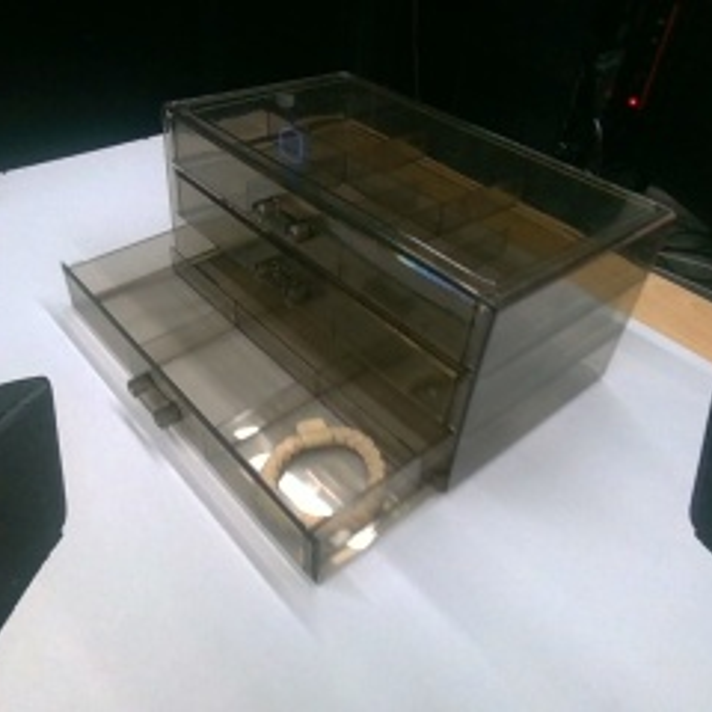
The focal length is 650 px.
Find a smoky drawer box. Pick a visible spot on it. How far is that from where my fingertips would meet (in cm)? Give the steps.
Where the fingertips would meet: pixel (356, 393), depth ≈ 11.2 cm
Smoky drawer box: pixel (390, 280), depth ≈ 26.3 cm
Ahead = object depth - fingertip depth = 26.3 - 11.2 = 15.1 cm
Right of the fingertips ≈ 2.6 cm
Down from the fingertips ≈ -3.7 cm
Distance = sqrt(ahead^2 + right^2 + down^2) = sqrt(15.1^2 + 2.6^2 + (-3.7)^2) = 15.8 cm
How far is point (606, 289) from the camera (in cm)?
28.2
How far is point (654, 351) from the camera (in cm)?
37.2
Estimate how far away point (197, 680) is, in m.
0.22
